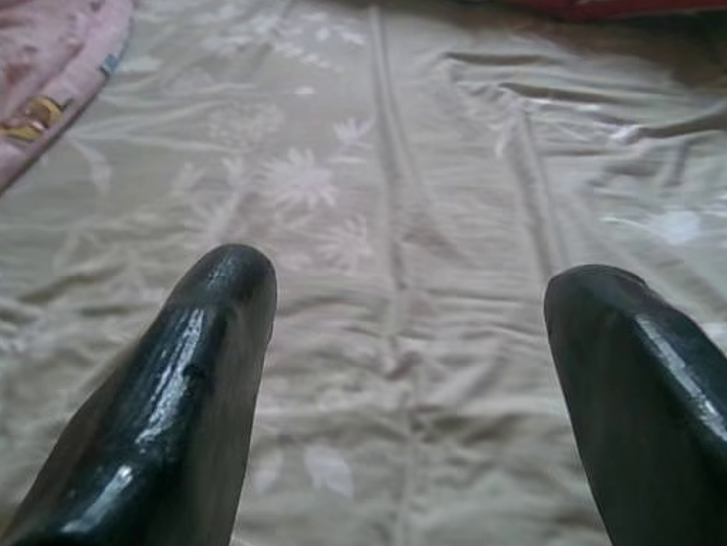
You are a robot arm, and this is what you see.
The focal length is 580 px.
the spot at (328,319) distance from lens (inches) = 18.2
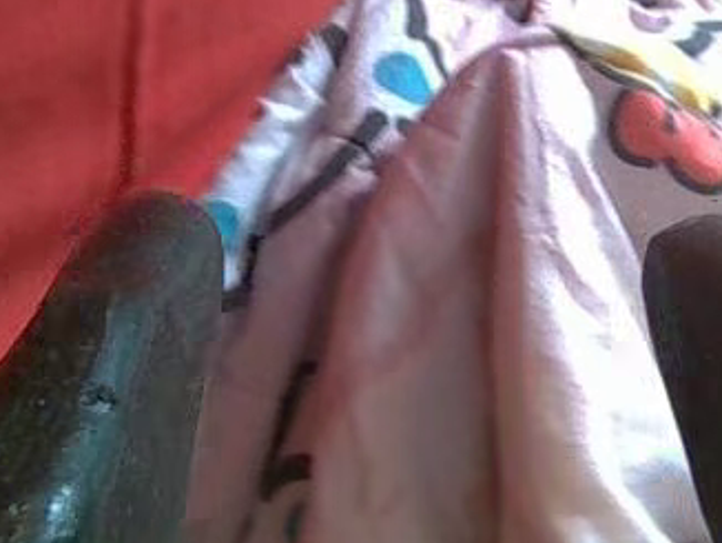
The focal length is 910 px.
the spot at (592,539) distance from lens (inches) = 9.6
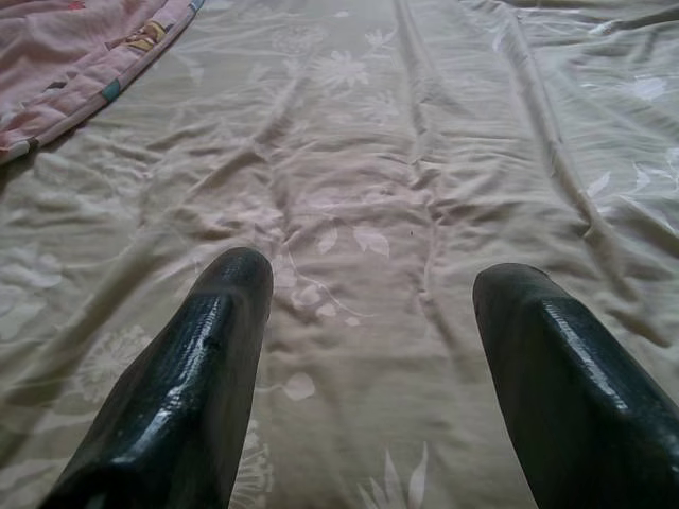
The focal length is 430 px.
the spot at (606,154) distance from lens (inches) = 17.2
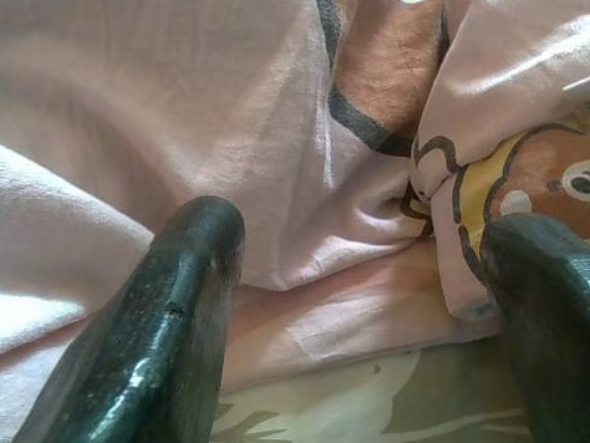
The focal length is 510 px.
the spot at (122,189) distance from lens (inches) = 5.4
